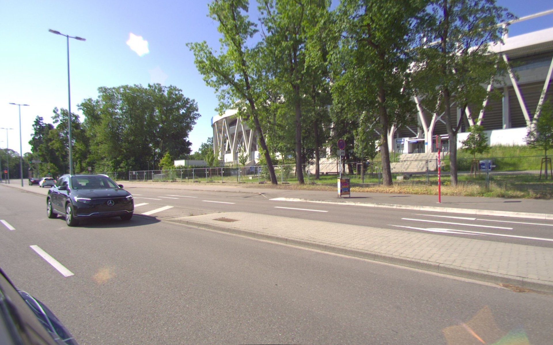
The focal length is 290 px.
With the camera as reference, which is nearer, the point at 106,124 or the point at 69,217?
the point at 69,217

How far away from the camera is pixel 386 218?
9.96 meters

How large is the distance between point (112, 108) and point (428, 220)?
246 ft

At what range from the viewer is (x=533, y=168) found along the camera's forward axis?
39926 mm

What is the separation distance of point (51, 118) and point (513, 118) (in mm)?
113953

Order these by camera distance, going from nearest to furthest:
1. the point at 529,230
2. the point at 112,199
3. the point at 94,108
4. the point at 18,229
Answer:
the point at 529,230
the point at 18,229
the point at 112,199
the point at 94,108

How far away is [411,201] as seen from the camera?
1434 cm

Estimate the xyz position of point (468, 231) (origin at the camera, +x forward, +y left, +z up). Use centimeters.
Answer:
(762, -520, -154)

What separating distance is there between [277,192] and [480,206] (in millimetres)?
13356

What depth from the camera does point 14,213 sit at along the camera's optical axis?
12805 mm

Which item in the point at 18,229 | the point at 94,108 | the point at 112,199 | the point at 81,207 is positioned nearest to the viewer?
the point at 18,229

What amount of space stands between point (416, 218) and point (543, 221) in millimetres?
3722

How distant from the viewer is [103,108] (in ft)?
228

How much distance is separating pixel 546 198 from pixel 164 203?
19585 millimetres

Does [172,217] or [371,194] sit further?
[371,194]

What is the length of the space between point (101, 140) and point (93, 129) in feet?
24.6

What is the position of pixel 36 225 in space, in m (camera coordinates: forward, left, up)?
(9.33, 7.64, -1.70)

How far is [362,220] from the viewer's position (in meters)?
9.51

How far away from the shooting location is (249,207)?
14137mm

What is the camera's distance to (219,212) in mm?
11984

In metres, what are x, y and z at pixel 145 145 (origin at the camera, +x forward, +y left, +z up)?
(74.17, 32.59, 6.45)

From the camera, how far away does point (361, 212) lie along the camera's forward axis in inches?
458

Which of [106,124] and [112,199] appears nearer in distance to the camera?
[112,199]
